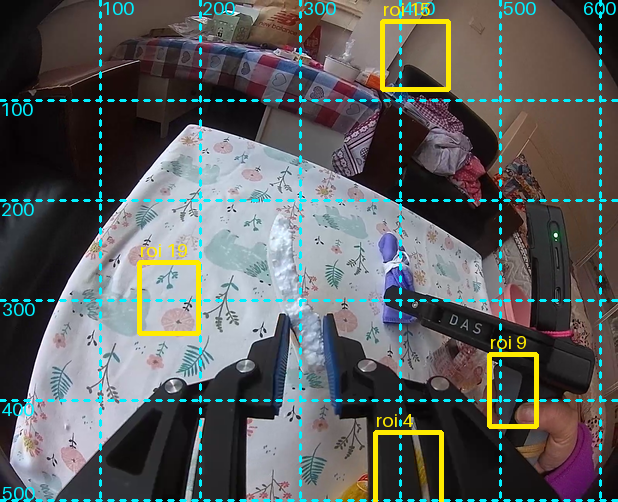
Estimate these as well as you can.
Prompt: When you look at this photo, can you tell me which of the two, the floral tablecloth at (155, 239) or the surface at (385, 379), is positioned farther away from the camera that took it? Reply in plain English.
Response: Of the floral tablecloth at (155, 239) and the surface at (385, 379), the one farther from the camera is the floral tablecloth at (155, 239).

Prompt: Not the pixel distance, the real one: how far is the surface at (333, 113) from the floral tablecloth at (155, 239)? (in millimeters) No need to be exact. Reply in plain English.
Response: The straight-line distance between the surface at (333, 113) and the floral tablecloth at (155, 239) is 839 millimetres.

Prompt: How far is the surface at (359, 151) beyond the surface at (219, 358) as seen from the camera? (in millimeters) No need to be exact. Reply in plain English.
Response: Measured from the camera, the surface at (359, 151) sits behind the surface at (219, 358) by 667 millimetres.

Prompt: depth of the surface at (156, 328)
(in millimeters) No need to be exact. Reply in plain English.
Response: The distance between the lens and the surface at (156, 328) is 132 millimetres.

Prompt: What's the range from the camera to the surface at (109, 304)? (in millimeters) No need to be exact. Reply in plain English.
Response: From the look of it, the surface at (109, 304) is 121 millimetres from the camera.

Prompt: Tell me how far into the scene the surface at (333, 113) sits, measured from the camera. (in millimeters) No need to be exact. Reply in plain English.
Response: From the viewpoint of this photo, the surface at (333, 113) is 765 millimetres away.

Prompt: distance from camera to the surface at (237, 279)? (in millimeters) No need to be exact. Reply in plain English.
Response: Seen from the camera, the surface at (237, 279) lies at a depth of 178 millimetres.

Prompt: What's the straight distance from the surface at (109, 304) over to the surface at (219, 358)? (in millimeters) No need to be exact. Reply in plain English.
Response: Straight-line distance, the surface at (109, 304) to the surface at (219, 358): 89 millimetres.

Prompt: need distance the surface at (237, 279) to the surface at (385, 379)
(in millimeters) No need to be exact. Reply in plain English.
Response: From the surface at (237, 279) to the surface at (385, 379) it is 136 millimetres.

